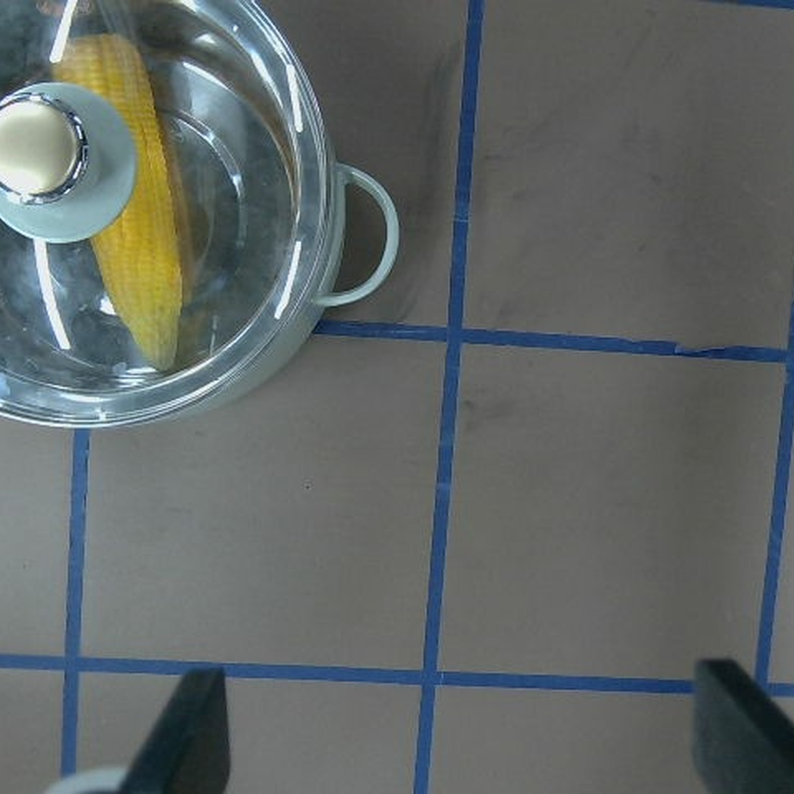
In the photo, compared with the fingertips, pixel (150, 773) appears lower.
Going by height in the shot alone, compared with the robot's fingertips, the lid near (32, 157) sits higher.
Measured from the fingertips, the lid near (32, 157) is 26.5 centimeters away.
